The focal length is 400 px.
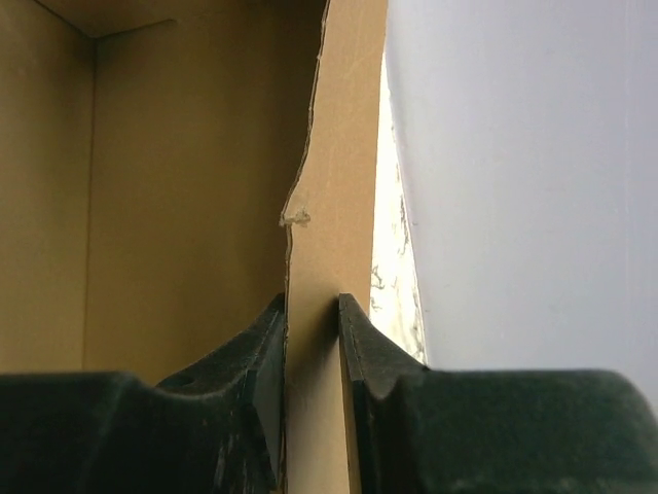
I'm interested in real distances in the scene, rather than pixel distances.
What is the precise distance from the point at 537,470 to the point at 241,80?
0.209 metres

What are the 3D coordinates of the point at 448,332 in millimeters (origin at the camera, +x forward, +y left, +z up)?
(558, -162, -115)

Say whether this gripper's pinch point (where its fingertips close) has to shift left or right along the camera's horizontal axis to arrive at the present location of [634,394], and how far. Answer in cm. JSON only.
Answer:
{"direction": "right", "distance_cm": 3.0}

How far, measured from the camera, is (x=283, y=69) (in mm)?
192

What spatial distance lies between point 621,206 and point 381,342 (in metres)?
0.404

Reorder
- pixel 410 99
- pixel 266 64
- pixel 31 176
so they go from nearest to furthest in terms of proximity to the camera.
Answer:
pixel 266 64 < pixel 31 176 < pixel 410 99

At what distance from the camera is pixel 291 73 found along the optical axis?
0.624 ft

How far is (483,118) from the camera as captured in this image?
17.53 inches

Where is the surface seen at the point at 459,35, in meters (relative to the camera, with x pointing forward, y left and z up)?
(0.434, -0.138, 0.233)

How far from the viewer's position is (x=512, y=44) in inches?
15.96

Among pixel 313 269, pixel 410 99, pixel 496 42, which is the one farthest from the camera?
pixel 410 99

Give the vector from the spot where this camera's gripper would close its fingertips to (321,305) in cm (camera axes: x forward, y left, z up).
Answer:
(-1.6, -0.2, 0.1)

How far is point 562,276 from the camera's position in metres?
0.442

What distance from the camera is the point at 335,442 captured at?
0.454 feet

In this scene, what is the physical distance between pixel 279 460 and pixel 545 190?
41.7 centimetres

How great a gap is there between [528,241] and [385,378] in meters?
0.437

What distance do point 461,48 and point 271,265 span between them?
375mm

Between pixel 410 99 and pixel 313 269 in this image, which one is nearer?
pixel 313 269

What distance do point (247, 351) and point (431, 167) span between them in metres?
0.452

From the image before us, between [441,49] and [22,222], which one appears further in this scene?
[441,49]

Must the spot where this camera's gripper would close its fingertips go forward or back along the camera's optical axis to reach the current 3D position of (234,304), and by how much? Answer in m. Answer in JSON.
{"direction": "forward", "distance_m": 0.050}

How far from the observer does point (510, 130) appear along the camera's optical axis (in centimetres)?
43.1

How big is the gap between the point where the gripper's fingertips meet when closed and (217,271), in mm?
76

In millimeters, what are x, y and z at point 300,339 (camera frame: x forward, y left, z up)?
(125, 10, -27)

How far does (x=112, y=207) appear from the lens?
23.2 centimetres

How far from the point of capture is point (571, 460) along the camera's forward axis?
28 mm
